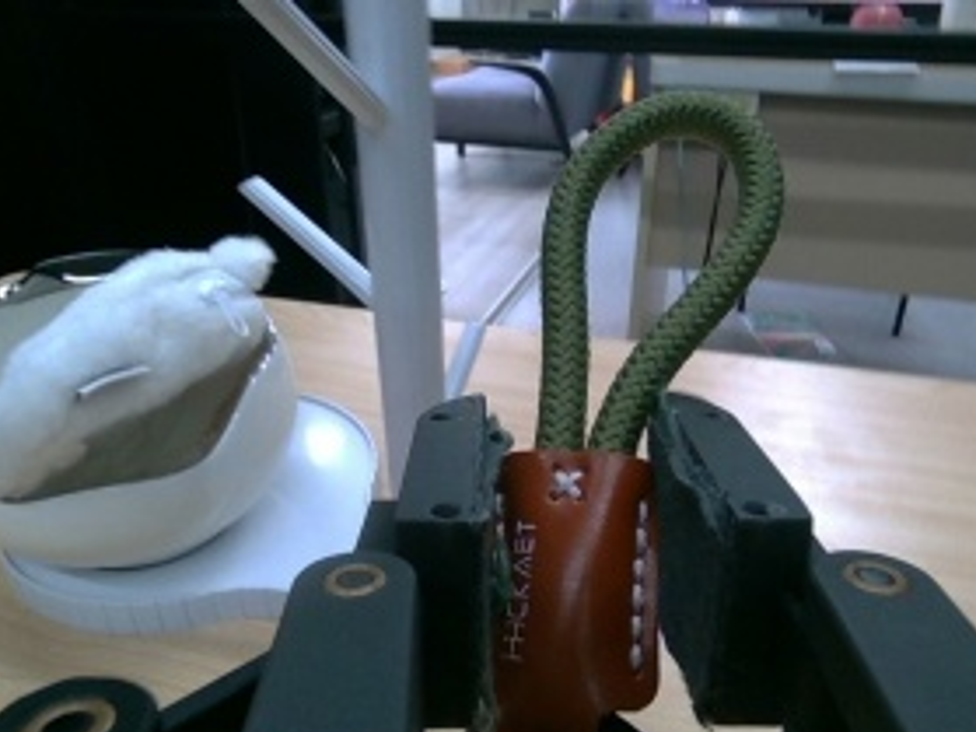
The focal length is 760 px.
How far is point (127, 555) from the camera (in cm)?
28.1
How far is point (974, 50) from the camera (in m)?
0.991
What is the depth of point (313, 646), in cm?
6.2
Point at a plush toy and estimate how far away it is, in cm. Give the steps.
Pixel: (159, 327)
Endpoints: (73, 303), (172, 451)
Apparent span = sqrt((172 - 73)^2 + (451 - 303)^2) = 178 px
True span ≈ 5.7 cm
Depth = focal length * true span / apparent span = 760 * 5.7 / 178 = 24.3 cm
